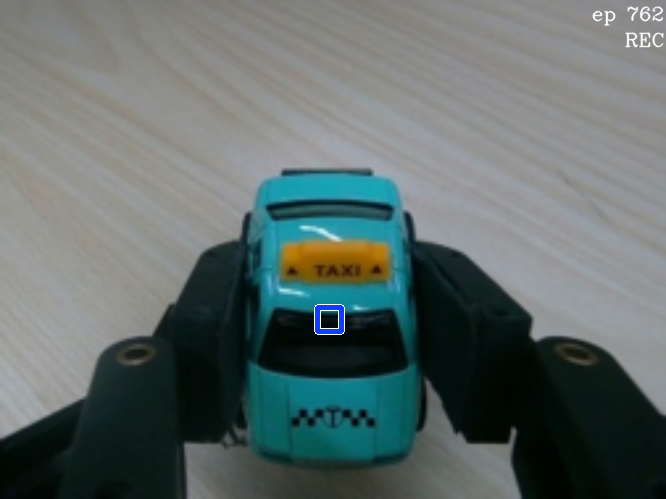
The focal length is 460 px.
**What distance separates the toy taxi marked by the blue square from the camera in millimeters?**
79 mm

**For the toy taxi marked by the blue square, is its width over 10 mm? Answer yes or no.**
Yes

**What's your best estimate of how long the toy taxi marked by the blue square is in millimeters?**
55 mm

